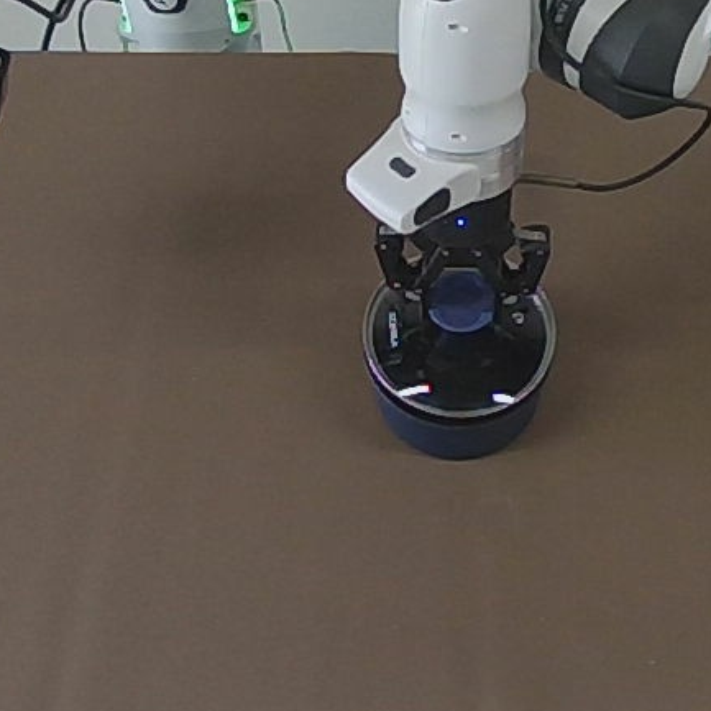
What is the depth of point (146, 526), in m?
0.89
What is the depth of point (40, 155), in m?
1.14
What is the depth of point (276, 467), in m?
0.92
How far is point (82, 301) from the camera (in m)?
1.02
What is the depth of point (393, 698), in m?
0.81
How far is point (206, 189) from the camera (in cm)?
111.4
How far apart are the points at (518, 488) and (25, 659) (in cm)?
43.4
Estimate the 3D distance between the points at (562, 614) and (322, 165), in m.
0.55
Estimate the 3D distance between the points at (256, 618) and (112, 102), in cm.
63.7
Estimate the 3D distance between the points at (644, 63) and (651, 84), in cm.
1.6
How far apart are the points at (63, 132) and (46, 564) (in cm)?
50.8
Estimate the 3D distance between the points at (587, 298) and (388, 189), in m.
0.41
